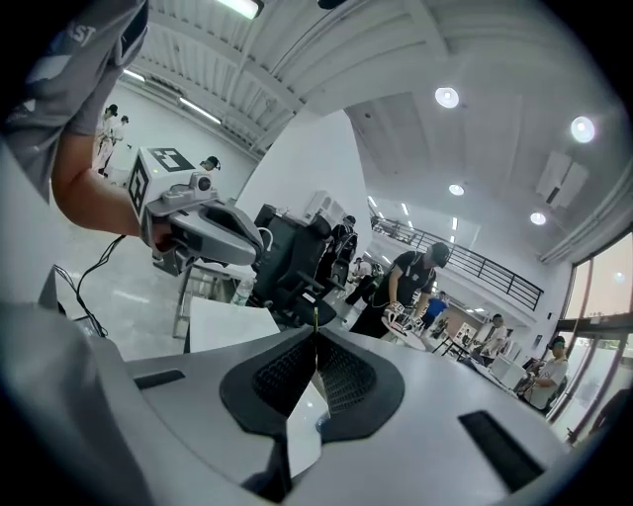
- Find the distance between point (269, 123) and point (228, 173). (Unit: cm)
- 228.8 cm
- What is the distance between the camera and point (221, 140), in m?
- 3.326 m
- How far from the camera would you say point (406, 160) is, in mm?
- 4410 mm
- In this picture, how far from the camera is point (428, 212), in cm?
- 559.1 cm
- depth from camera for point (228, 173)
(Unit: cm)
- 384.7 cm
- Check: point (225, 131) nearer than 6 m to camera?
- Yes
